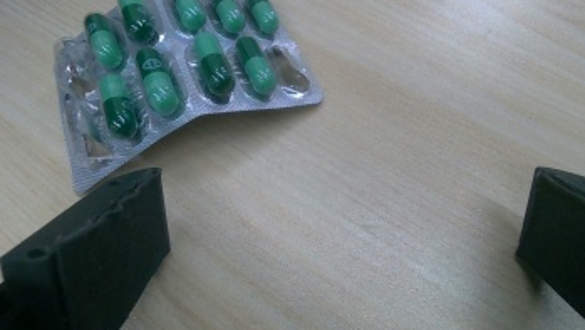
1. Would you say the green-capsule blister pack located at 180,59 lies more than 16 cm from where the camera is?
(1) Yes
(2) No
(2) No
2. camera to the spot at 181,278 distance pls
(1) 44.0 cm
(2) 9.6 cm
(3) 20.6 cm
(2) 9.6 cm
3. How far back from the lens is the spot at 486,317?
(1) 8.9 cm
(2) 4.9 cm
(1) 8.9 cm
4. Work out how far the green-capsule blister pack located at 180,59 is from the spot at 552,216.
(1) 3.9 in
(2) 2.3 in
(1) 3.9 in
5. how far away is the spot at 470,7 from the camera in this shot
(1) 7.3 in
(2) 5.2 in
(2) 5.2 in
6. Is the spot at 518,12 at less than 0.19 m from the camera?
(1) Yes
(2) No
(1) Yes
